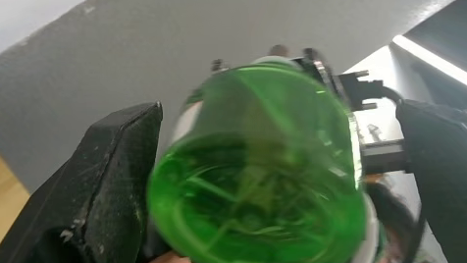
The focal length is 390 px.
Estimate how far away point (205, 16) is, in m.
0.711
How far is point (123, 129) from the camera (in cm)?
7.8
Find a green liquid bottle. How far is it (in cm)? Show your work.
Pixel: (259, 172)
Endpoints: (148, 182), (360, 166)
Size in pixels = √((360 - 148)² + (182 - 166)²) = 213 px
Real size ≈ 4.1 cm
Depth = focal length · real size / size in pixels = 390 · 4.1 / 213 = 7.5 cm
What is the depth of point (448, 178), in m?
0.077
